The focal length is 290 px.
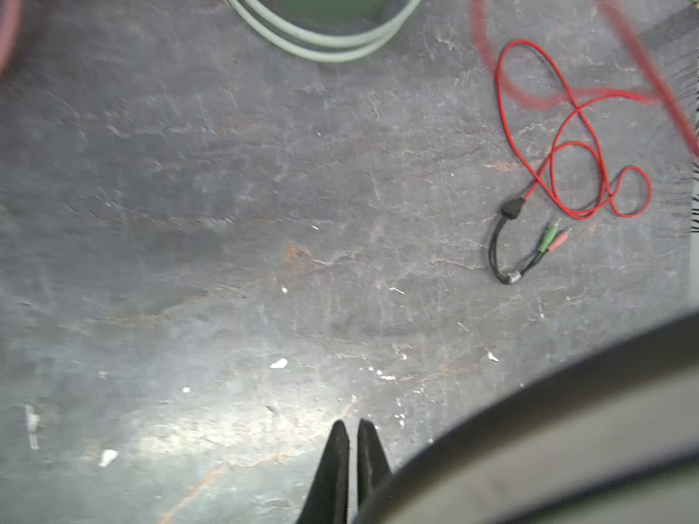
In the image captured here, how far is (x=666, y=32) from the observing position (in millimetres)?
435

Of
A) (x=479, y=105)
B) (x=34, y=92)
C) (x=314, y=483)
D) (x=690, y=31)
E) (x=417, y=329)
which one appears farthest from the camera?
(x=690, y=31)

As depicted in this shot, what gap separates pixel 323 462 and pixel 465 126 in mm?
311

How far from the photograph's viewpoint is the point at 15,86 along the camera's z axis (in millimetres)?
178

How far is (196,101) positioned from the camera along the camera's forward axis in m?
0.212

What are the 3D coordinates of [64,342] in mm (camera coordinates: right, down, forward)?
(-176, 46, 184)

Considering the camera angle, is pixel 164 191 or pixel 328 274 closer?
pixel 164 191

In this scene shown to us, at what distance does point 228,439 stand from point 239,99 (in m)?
0.235

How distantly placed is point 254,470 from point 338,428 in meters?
0.179

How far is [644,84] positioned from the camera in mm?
413

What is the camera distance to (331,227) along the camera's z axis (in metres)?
0.246

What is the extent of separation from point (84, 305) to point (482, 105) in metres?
0.374

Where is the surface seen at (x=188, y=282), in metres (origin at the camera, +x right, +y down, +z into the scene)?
(-0.113, 0.014, 0.209)

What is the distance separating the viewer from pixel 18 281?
0.177 meters

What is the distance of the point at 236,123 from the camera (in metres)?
0.221

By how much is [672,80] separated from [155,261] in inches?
28.22

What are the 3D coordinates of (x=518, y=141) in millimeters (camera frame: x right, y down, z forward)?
(189, -126, 324)

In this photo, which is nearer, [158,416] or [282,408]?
[158,416]

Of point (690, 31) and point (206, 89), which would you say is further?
point (690, 31)

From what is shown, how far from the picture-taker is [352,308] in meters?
0.252

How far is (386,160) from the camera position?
265mm

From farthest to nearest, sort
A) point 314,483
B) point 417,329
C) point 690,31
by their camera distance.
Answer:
point 690,31 > point 417,329 > point 314,483

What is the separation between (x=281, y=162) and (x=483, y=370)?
0.897ft
